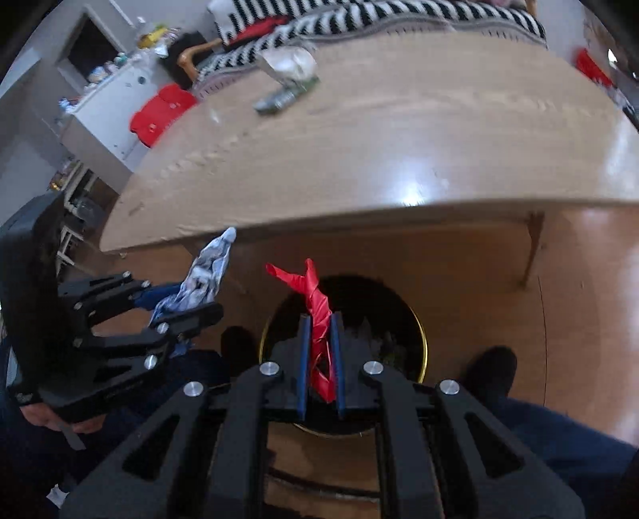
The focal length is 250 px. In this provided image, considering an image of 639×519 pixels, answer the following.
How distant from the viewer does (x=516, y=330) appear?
1.374ft

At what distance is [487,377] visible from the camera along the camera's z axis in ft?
1.16

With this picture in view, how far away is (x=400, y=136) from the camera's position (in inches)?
7.70

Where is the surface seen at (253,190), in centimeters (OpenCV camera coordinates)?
(-6.7, -7.2, 23.3)

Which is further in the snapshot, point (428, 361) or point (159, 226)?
point (428, 361)

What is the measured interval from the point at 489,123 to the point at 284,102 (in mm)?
270

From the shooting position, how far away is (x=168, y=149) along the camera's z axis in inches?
17.77

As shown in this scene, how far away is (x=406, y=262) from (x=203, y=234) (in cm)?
49.9

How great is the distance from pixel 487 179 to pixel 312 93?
0.904 ft

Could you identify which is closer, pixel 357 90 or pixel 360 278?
pixel 357 90

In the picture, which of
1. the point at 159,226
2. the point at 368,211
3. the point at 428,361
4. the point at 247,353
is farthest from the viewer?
the point at 247,353

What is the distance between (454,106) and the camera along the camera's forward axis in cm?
19.2

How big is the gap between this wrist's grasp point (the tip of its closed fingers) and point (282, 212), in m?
0.11

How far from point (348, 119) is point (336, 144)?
0.05 m

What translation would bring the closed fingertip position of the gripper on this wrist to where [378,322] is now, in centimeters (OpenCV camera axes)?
(12.5, 9.7, 38.6)

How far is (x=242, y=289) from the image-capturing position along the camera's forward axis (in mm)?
720

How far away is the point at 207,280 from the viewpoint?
16.5 centimetres

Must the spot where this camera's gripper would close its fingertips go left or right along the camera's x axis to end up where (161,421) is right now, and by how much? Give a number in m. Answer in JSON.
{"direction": "left", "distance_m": 0.047}

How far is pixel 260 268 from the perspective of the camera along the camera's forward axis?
761mm

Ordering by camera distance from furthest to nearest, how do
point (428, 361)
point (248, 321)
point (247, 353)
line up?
point (248, 321), point (247, 353), point (428, 361)

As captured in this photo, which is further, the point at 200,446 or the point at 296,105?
the point at 296,105

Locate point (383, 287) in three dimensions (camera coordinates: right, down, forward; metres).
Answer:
(0.089, 0.037, 0.342)

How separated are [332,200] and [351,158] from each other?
50 mm

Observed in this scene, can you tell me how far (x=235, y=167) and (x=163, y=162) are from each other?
0.966 feet

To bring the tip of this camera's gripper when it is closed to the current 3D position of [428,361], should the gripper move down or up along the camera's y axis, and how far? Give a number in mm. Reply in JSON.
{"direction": "down", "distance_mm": 188}

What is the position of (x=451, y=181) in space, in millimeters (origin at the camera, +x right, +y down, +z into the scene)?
(98, -60, 157)

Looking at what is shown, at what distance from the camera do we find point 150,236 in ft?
0.95
